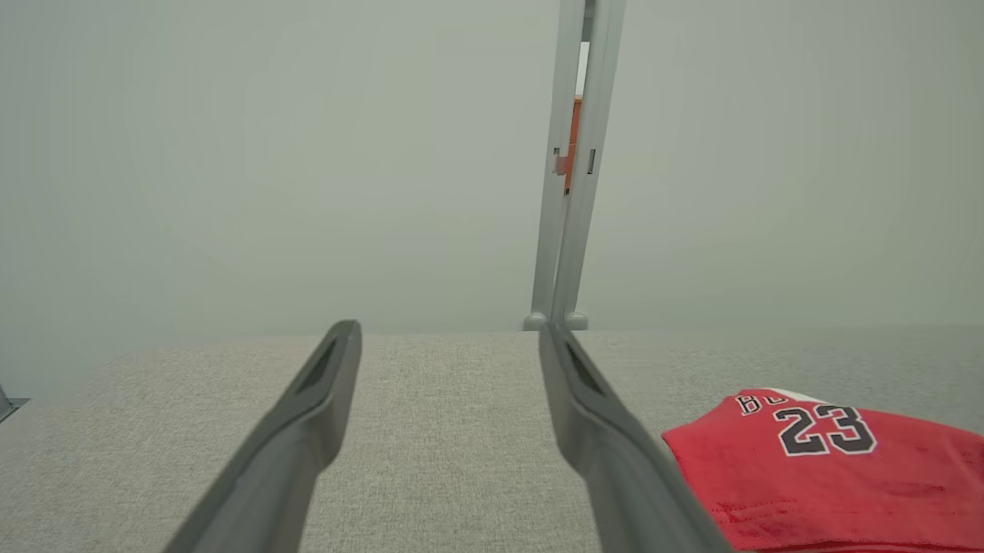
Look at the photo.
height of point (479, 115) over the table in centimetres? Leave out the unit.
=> 16.5
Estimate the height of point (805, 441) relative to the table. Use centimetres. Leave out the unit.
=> 5.3
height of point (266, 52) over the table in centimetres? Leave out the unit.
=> 25.2
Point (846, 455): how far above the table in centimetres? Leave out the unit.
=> 5.5
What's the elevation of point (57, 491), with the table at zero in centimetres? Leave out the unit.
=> 0.0
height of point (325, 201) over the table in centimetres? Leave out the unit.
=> 5.8
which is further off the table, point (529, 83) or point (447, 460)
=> point (529, 83)
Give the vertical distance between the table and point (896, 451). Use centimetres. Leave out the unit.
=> 6.1
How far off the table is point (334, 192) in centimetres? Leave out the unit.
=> 7.1
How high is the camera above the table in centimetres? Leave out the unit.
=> 20.4
